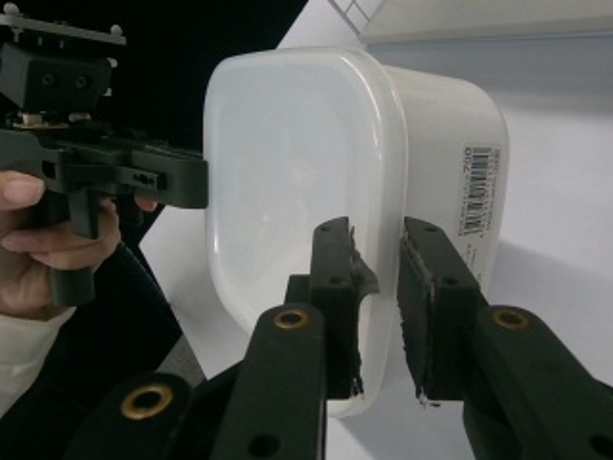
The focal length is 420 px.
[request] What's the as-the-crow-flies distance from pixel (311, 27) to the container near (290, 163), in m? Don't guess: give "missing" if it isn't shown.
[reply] 0.402 m.
